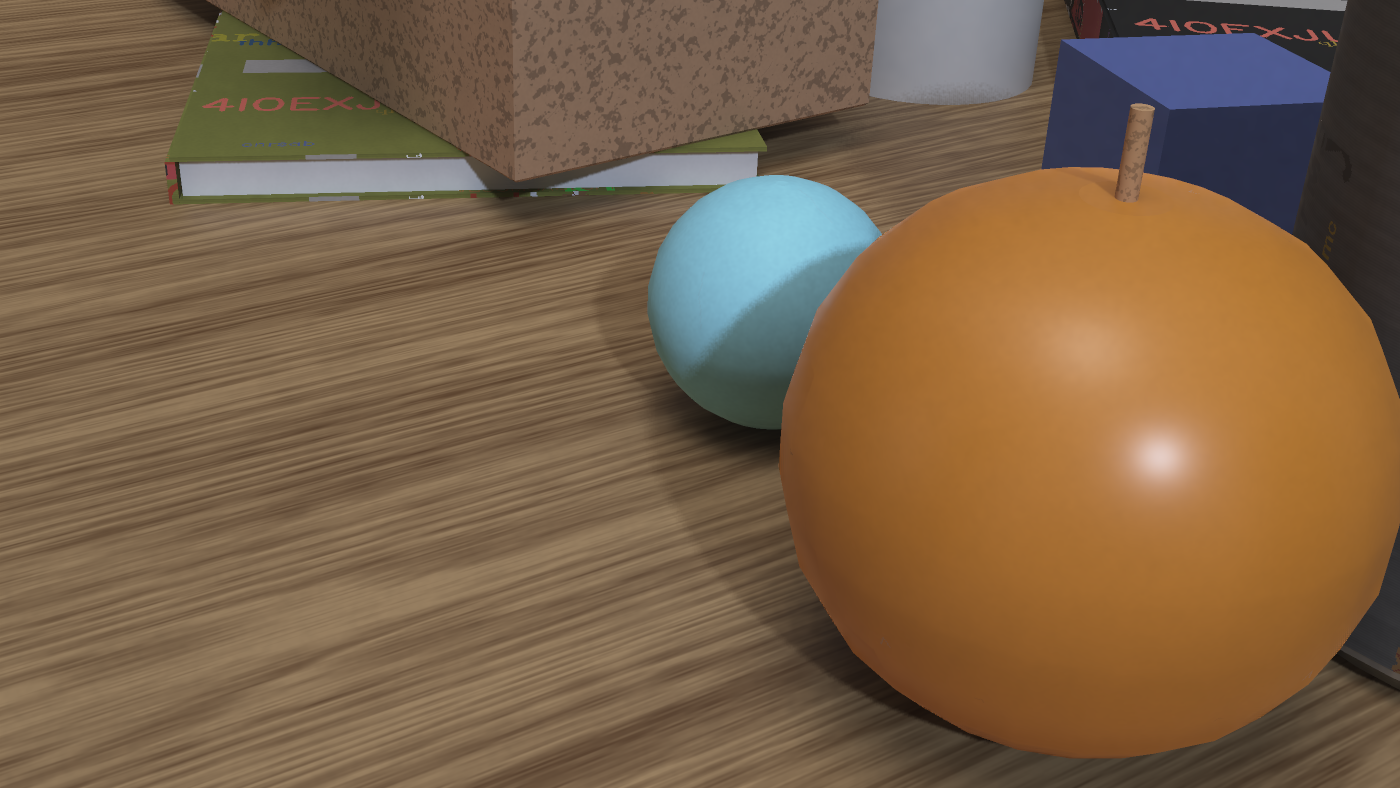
* **depth to the ball at x=749, y=289:** 23.1 cm
* **depth to point x=992, y=292:** 16.1 cm
* **depth to point x=1294, y=531:** 15.5 cm
* **depth to point x=1270, y=238:** 16.9 cm
* **depth to point x=483, y=90:** 31.6 cm
* **depth to point x=1337, y=572:** 15.9 cm
* **further back: point x=319, y=17 or point x=39, y=415:** Point x=319, y=17
